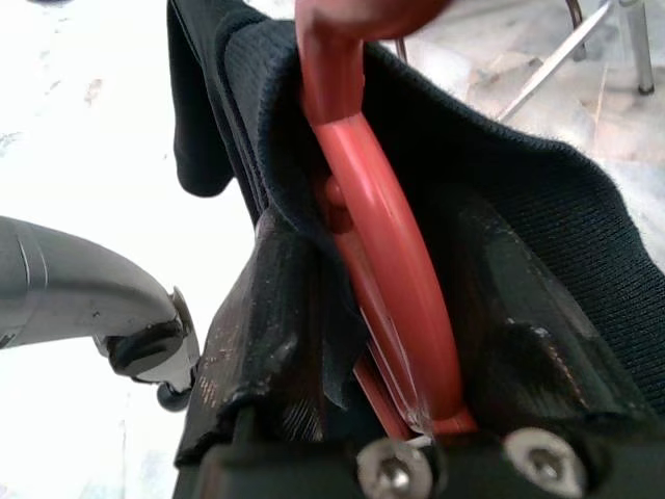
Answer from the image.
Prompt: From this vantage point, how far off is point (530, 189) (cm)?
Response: 8.3

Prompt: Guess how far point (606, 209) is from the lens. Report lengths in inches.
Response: 3.3

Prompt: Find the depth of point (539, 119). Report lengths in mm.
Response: 972

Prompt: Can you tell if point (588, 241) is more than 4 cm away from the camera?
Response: yes

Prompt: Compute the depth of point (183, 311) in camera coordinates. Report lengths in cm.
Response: 43.8

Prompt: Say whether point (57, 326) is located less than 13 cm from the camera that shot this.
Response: no

